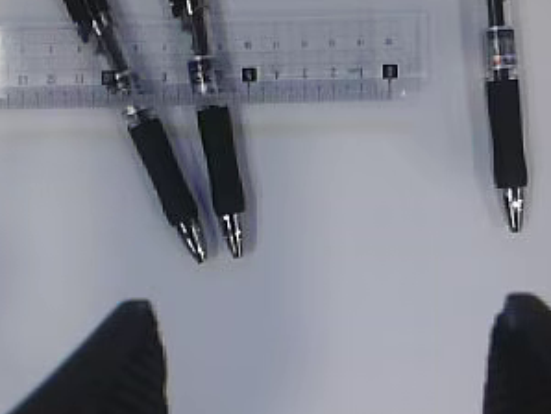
[INFO] spatial distance pixel <348, 379> to pixel <429, 276> (inches): 1.9
[INFO] true distance pixel <224, 304> to pixel <481, 366> (inches): 3.7
[INFO] camera depth of pixel <481, 366> (inches): 12.9
[INFO] pixel <189, 187> z distance from camera (inches): 13.1
[INFO] pixel <409, 400> depth value (inches): 13.0
[INFO] depth reading for pixel <224, 304> (inches): 13.2
[INFO] dist pixel <409, 400> to pixel <224, 4> (inches): 6.2
